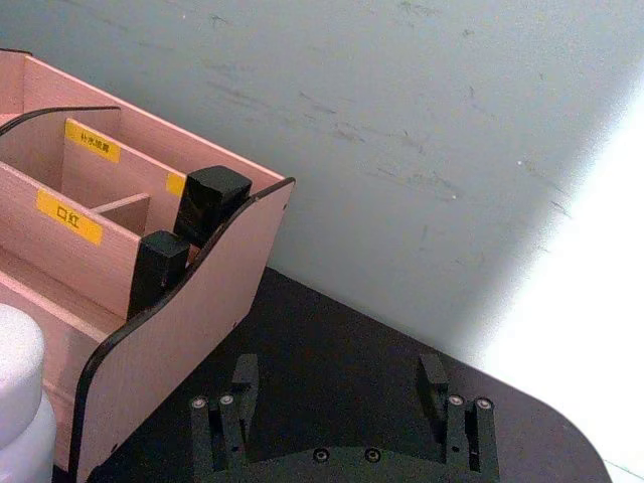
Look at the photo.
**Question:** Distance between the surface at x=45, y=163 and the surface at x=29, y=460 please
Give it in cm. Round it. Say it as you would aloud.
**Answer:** twenty-five centimetres

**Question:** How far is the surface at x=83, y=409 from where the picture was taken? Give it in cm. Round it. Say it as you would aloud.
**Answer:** seventeen centimetres

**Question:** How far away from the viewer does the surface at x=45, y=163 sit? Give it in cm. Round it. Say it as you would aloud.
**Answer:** twenty-nine centimetres

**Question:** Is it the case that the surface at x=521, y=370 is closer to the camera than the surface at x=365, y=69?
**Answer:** nope

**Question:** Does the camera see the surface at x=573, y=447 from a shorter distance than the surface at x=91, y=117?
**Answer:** nope

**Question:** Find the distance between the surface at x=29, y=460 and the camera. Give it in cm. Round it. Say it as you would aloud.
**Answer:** eleven centimetres

